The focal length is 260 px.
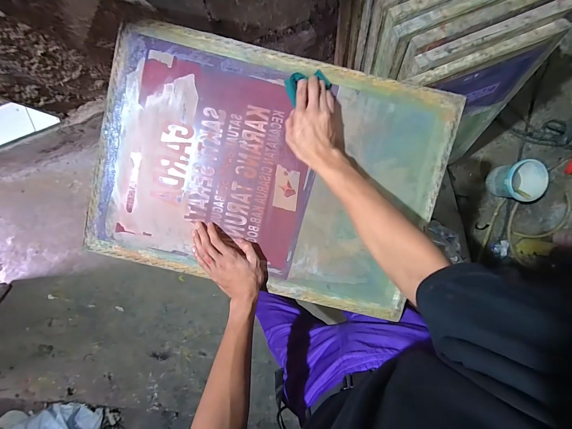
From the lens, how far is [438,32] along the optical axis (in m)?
0.67

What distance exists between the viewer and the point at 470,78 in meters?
0.72

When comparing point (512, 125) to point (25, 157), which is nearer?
point (25, 157)

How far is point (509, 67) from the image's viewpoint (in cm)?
74.1

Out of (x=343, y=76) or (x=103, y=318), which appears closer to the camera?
(x=343, y=76)

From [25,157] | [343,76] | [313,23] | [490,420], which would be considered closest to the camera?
[490,420]

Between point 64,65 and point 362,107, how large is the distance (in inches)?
36.67

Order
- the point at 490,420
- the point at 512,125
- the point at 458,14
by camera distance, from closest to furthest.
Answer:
the point at 490,420 < the point at 458,14 < the point at 512,125

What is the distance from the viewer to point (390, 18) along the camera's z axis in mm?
679

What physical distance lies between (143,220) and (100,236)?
0.09m

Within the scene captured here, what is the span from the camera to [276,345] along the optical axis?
26.78 inches

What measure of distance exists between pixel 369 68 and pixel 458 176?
0.85 metres

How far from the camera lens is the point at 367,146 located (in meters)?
0.51

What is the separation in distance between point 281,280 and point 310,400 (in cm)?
21.8

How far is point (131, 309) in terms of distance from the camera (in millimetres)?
1434

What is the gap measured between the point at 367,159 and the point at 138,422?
6.390 ft

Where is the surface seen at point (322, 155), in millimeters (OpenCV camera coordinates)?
(61, -99, 447)

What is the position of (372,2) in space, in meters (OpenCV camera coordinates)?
(0.227, -0.553, 0.690)

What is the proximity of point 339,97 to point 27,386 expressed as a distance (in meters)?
2.19

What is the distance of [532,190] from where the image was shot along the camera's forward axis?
1262mm

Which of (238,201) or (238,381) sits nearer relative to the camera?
(238,381)

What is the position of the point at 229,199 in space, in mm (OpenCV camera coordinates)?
(-112, -29, 518)

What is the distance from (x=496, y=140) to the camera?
1377 millimetres
